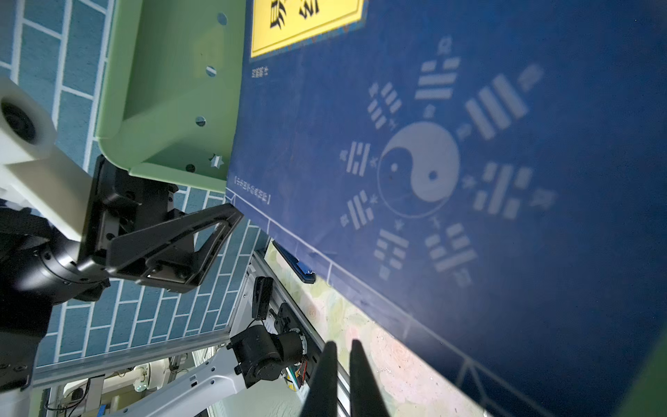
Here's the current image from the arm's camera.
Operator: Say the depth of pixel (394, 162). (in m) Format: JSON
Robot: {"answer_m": 0.070}
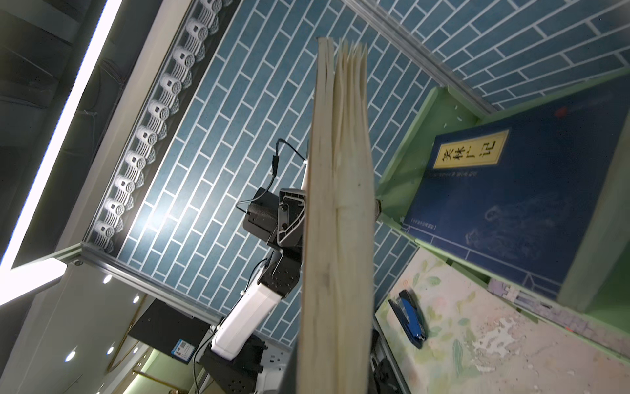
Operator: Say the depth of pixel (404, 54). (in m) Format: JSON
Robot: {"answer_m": 0.671}
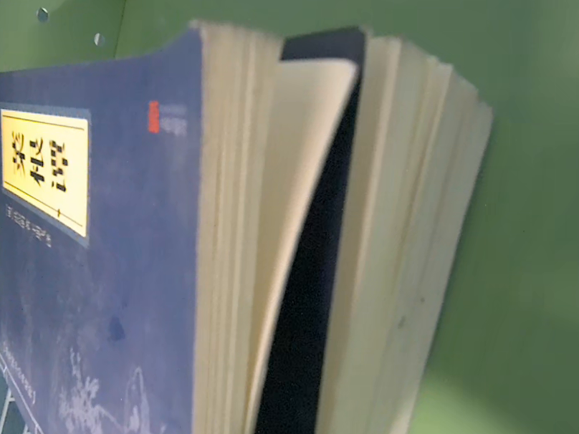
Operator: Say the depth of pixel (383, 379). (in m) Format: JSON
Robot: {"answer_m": 0.103}
